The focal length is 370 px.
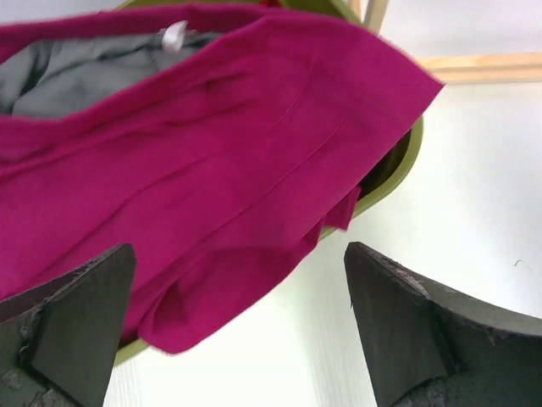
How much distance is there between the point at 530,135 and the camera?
0.45m

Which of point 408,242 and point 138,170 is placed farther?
point 408,242

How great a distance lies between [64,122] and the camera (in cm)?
21.8

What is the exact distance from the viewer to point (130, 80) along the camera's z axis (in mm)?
249

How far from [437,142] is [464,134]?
1.30 inches

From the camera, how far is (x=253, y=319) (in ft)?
1.38

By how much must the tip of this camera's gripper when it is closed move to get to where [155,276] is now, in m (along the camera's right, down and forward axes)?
(-0.062, 0.028, 0.084)

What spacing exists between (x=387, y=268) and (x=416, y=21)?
0.48 m

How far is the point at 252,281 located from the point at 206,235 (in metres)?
0.05

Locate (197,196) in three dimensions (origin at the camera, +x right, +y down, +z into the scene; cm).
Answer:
(-4.7, -0.5, 23.2)

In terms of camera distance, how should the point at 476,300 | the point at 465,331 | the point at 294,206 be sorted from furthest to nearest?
the point at 294,206
the point at 476,300
the point at 465,331

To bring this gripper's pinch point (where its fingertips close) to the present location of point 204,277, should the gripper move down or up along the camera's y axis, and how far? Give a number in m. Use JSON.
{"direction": "down", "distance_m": 0.031}

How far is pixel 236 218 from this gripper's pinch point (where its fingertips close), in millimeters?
81

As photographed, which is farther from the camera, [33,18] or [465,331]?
[33,18]

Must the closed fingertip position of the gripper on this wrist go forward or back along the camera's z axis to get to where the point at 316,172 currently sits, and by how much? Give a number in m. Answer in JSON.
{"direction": "forward", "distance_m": 0.086}

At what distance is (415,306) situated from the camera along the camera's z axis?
9.2 cm

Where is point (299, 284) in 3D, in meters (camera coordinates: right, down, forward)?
(0.032, 0.094, 0.428)

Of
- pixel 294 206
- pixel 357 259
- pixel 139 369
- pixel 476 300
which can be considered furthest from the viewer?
pixel 139 369

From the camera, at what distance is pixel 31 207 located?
24.2 cm

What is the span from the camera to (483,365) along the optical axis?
0.220 ft

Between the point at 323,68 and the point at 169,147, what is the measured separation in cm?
11.2

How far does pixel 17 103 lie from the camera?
246 mm

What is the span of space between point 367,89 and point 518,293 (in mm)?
325

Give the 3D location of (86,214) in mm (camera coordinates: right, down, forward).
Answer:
(-123, 8, 235)

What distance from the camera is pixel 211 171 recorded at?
0.24m

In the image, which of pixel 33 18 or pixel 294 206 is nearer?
pixel 294 206

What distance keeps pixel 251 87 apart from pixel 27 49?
160mm
